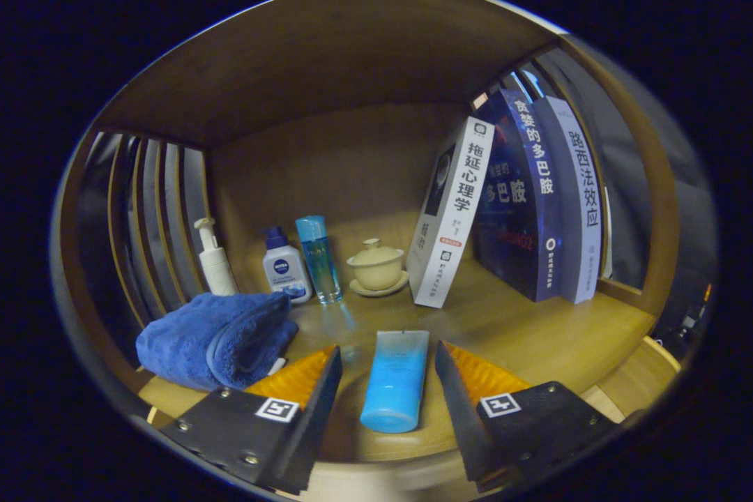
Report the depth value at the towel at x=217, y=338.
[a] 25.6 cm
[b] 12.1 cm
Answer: [b]
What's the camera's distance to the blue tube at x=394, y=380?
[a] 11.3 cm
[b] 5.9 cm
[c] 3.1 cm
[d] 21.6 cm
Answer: [a]
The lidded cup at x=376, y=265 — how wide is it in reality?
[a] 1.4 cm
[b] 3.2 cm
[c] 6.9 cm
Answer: [c]
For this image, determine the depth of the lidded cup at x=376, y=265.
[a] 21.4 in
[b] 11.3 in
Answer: [b]
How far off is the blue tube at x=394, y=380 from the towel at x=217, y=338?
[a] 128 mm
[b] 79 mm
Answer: [a]
